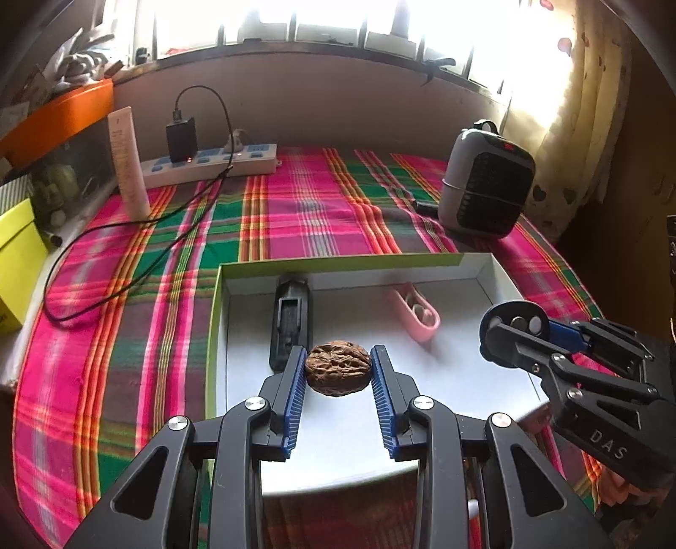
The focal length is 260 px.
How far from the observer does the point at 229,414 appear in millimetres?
71

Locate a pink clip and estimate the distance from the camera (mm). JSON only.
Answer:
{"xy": [416, 313], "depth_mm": 194}

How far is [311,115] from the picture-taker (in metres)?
0.437

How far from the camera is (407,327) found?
192mm

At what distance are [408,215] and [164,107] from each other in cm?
49.6

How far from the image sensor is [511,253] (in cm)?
29.6

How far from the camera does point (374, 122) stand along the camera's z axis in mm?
472

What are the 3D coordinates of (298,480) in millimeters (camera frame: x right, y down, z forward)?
(-22, 109, 116)

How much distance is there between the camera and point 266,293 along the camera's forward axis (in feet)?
0.657

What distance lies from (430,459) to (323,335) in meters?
0.134

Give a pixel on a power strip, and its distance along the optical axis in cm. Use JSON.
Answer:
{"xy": [211, 163], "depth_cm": 31.8}

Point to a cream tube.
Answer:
(127, 163)

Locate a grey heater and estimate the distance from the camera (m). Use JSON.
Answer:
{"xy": [486, 190], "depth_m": 0.246}

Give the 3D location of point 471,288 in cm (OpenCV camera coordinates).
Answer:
(13.2, 0.1, 23.3)

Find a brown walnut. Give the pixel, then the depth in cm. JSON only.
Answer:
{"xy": [338, 373], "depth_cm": 10.3}

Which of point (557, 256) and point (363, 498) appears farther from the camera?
point (557, 256)

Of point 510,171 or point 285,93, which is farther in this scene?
point 285,93

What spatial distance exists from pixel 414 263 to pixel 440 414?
154mm

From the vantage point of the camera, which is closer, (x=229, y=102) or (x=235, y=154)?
(x=235, y=154)

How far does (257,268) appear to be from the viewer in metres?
0.181

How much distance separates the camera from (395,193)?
353 mm

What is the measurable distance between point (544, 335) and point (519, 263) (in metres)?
0.211
